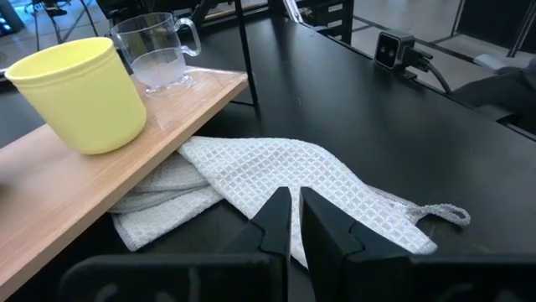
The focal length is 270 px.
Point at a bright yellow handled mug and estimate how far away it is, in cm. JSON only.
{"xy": [71, 80], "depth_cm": 22.4}
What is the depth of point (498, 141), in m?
0.263
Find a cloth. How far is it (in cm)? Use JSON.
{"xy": [246, 166], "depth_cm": 26.3}
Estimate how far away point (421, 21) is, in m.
2.630
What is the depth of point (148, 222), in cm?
24.7
